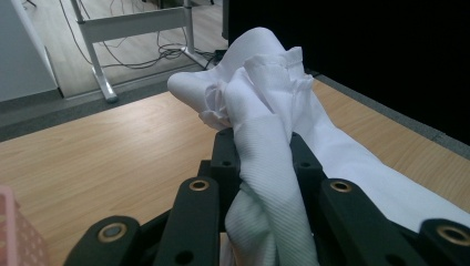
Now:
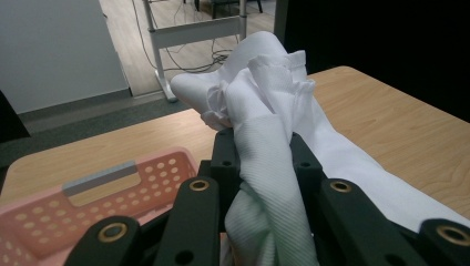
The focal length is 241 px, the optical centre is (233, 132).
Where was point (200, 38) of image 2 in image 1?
[140, 30]
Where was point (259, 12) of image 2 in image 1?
[211, 4]
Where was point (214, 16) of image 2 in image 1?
[162, 5]
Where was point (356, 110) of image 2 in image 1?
hidden
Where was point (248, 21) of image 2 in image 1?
[198, 13]
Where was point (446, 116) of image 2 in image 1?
[370, 113]
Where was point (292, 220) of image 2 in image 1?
moved
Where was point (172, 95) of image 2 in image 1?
[112, 95]
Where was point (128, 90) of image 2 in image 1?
[57, 90]
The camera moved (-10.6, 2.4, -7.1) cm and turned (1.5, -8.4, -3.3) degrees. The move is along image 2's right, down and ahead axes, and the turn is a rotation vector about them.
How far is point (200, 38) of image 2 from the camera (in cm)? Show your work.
Match in image 1: (140, 30)
Lens distortion: small
Without the rotation = (140, 30) rotated by (-1.5, 8.4, 3.3) degrees = (185, 38)
Disparity in x = 185 − 200 = -15 px
Pixels from centre = 185 − 233 = -48 px
Depth = (focal length × move right − pixels from centre × move ahead) / disparity = (241 × (-10.6) − (-48) × (-7.1)) / (-15) = (-2554.6 − 340.8) / (-15) = -2895.4 / (-15) = 193.0 cm
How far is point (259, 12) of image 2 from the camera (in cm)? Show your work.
Match in image 1: (211, 4)
Lens distortion: small
Without the rotation = (211, 4) rotated by (-1.5, 8.4, 3.3) degrees = (254, 12)
Disparity in x = 254 − 259 = -5 px, too small to triangulate
Depth ≈ 357.2 cm
